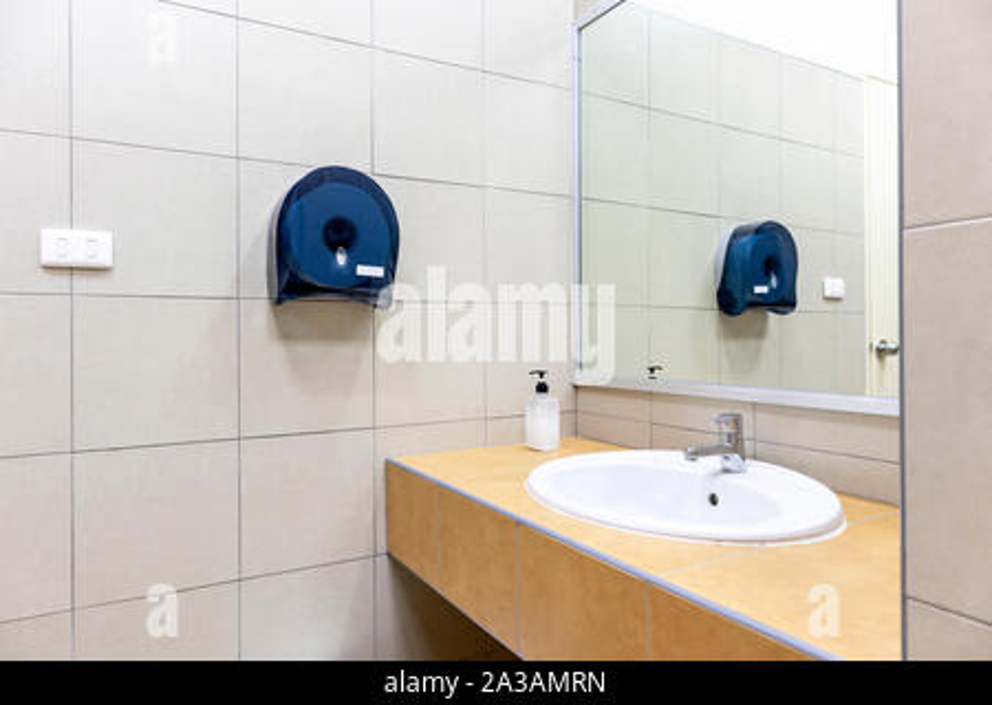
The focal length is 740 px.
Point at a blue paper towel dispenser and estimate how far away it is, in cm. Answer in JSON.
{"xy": [333, 241], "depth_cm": 134.3}
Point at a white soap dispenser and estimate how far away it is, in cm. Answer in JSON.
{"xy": [543, 417], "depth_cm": 156.1}
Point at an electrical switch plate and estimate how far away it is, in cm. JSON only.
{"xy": [78, 250], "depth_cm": 123.8}
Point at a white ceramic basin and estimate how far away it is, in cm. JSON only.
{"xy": [688, 496], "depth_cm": 129.5}
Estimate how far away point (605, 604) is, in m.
0.926
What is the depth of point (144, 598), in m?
1.308
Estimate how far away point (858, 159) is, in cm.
117.9
